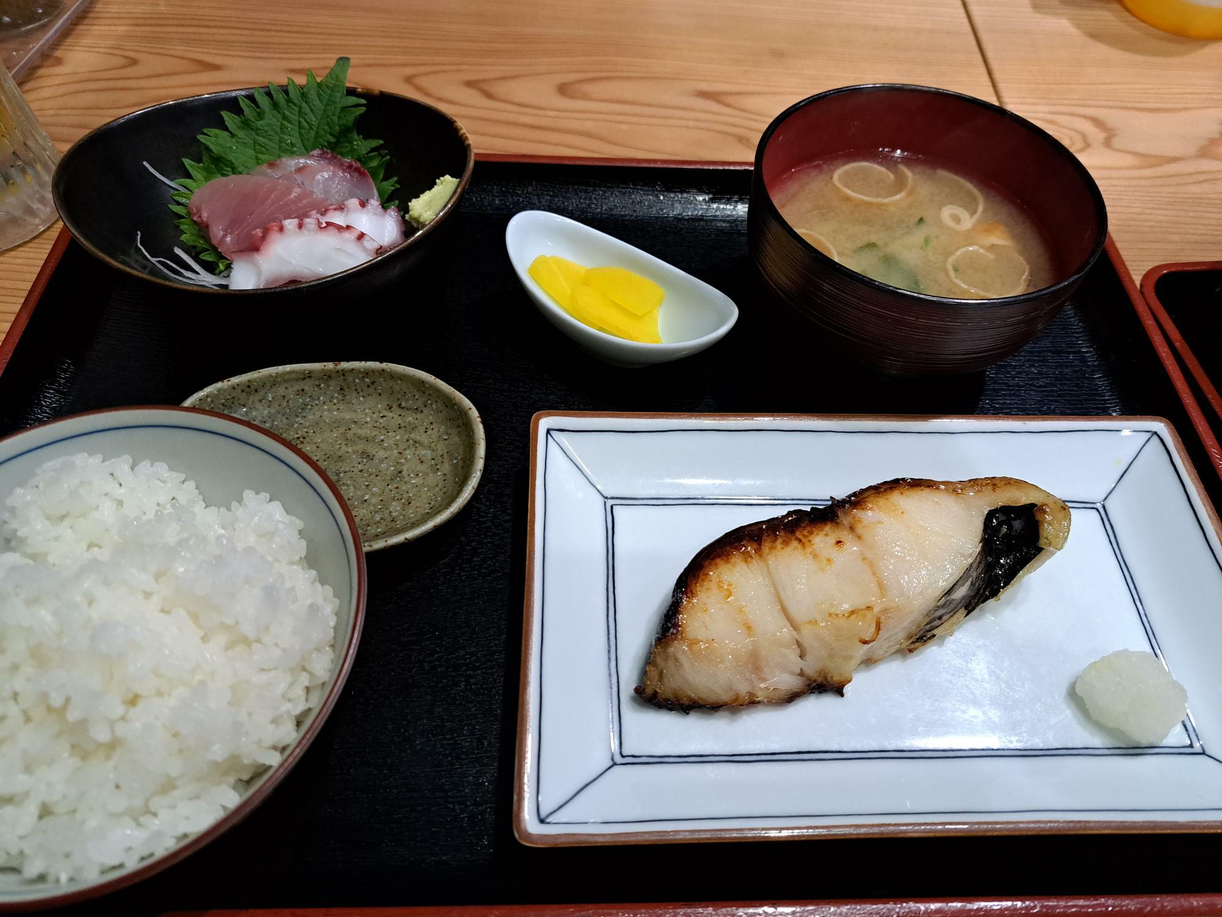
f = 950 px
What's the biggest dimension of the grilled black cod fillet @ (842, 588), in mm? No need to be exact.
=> 128
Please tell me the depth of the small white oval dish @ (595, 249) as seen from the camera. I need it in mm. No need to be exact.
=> 358
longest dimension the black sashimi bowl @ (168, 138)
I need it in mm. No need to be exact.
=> 150
